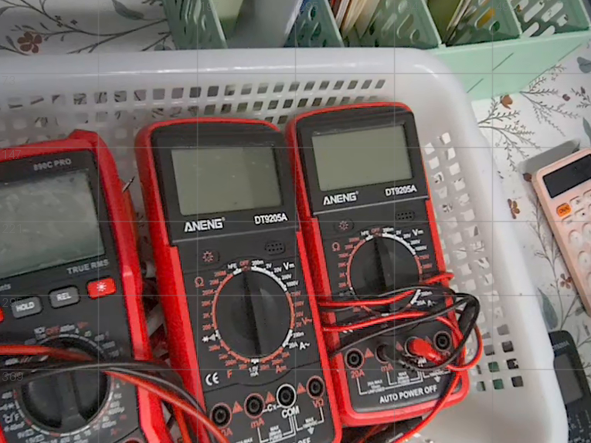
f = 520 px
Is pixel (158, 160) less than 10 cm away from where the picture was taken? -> No
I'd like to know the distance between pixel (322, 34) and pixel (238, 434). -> 25.0 cm
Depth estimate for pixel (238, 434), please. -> 25.7 cm
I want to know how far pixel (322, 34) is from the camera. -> 36.6 cm
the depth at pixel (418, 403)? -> 30.4 cm
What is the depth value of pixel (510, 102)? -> 52.0 cm
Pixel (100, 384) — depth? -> 22.3 cm
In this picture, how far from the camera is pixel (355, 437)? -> 33.0 cm
